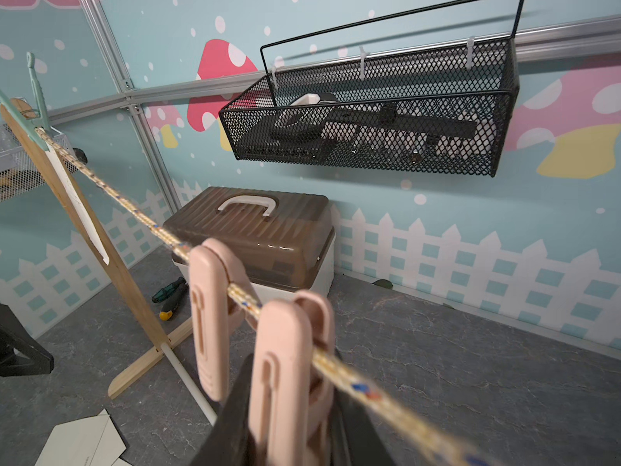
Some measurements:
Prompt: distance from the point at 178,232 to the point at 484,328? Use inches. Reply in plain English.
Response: The segment joining the point at 178,232 and the point at 484,328 has a length of 24.0 in.

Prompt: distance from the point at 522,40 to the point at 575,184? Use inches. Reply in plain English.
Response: The segment joining the point at 522,40 and the point at 575,184 has a length of 8.3 in.

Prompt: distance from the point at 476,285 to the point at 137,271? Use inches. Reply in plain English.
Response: The segment joining the point at 476,285 and the point at 137,271 has a length of 34.2 in.

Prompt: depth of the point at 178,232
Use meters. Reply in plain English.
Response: The point at 178,232 appears at a camera distance of 0.492 m.

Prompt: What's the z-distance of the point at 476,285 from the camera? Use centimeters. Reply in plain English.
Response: Along the camera's viewing axis, the point at 476,285 is 56.7 cm out.

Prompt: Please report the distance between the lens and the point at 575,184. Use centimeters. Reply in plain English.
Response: Relative to the camera, the point at 575,184 sits at a depth of 40.9 cm.

